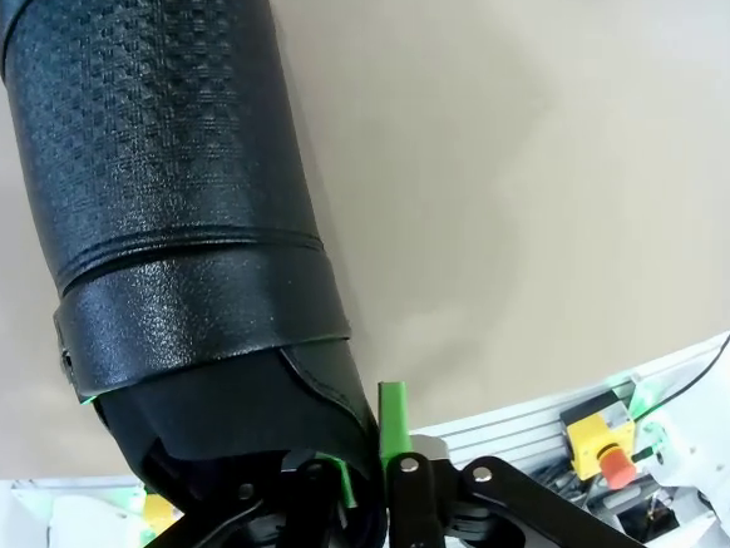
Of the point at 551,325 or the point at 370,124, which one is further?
the point at 551,325

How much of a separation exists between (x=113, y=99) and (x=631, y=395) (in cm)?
56.7

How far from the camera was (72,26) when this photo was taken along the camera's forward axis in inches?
3.05

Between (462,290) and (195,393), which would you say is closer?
(195,393)

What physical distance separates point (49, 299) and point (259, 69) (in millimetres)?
142

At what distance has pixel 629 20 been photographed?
136mm

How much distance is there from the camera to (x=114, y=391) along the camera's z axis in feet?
0.286

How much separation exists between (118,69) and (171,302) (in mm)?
52

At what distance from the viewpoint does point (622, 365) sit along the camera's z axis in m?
0.242

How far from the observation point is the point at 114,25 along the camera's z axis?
0.260ft

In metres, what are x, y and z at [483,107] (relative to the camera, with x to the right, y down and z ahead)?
(0.042, -0.060, 0.151)

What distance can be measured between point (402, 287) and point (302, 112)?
0.082m

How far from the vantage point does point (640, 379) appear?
464mm

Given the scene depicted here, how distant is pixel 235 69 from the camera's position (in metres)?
0.095

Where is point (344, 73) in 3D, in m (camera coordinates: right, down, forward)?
(-0.007, -0.066, 0.140)

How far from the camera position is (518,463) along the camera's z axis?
20.61 inches

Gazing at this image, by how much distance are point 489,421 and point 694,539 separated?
76.4 centimetres

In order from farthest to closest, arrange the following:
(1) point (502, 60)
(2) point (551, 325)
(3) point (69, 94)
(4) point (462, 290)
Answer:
(2) point (551, 325) → (4) point (462, 290) → (1) point (502, 60) → (3) point (69, 94)

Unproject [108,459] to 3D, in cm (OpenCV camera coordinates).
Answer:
(-15.4, 11.0, 22.7)

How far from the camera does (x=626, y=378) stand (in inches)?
18.17

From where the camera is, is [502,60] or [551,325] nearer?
[502,60]

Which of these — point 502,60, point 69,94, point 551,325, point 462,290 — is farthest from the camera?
point 551,325

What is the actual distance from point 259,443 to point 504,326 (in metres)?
0.148
